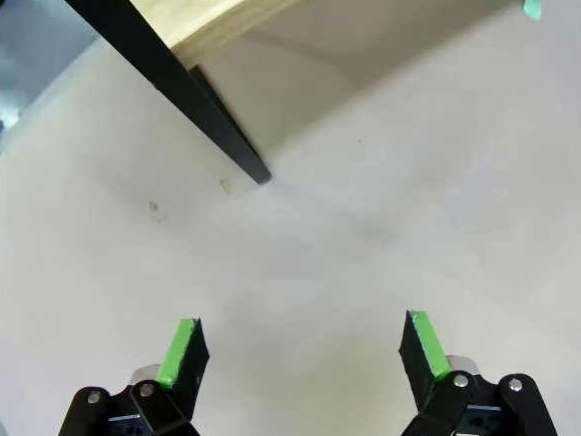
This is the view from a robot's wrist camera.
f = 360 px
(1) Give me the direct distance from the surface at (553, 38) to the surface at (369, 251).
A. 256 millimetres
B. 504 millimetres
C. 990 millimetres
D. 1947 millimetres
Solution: A. 256 millimetres
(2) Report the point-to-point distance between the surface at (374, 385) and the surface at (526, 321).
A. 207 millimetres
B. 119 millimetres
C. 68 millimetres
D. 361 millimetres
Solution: B. 119 millimetres
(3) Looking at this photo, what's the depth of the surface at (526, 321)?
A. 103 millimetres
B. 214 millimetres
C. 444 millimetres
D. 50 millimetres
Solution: B. 214 millimetres
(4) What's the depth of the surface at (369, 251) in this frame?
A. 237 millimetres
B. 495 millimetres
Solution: A. 237 millimetres
